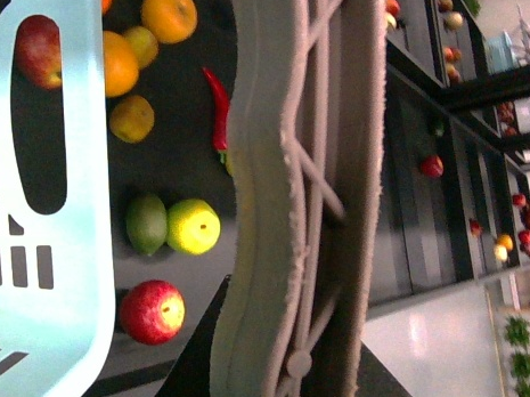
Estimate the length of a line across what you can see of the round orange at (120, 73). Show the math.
Actual size ≈ 7.0 cm
Endpoints: (119, 36), (122, 94)
Size in pixels = √((122 − 119)² + (94 − 36)²) = 58 px
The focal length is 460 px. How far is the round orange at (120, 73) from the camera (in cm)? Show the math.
Distance from the camera = focal length × actual size / size in pixels = 460 × 7.0 / 58 = 55.5 cm
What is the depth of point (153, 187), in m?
0.592
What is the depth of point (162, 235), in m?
0.546
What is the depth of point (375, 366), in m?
0.074
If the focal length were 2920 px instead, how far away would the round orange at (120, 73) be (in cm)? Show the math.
Distance from the camera = focal length × actual size / size in pixels = 2920 × 7.0 / 58 = 352.4 cm
